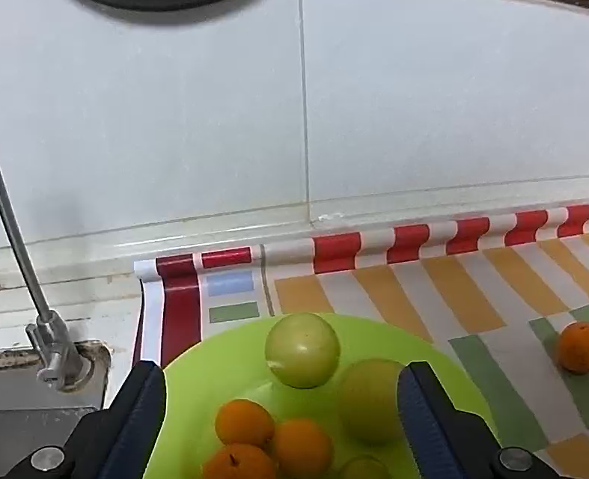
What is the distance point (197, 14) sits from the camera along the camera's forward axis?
0.307 metres

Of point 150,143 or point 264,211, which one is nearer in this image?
point 150,143

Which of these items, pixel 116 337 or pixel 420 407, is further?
pixel 116 337

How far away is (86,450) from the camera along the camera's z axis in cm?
7.7

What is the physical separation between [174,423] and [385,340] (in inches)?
6.10

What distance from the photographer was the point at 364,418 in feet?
0.795

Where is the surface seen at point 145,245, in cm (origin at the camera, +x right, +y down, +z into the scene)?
(-13.0, 0.5, 38.6)

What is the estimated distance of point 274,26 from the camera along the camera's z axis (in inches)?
12.73

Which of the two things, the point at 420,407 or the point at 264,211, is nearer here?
the point at 420,407

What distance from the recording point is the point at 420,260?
43.0 centimetres

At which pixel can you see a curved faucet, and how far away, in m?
[5, 210], 0.254 m

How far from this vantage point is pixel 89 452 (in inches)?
3.01

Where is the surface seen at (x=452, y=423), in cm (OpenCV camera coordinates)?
(3.4, 3.9, 8.8)

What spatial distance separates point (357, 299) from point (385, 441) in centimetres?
15.3

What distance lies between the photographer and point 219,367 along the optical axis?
30.1cm

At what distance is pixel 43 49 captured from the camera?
29.3cm

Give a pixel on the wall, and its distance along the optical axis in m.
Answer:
(167, 80), 0.328 m

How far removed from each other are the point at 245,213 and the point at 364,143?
0.120 m

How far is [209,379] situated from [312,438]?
0.302ft
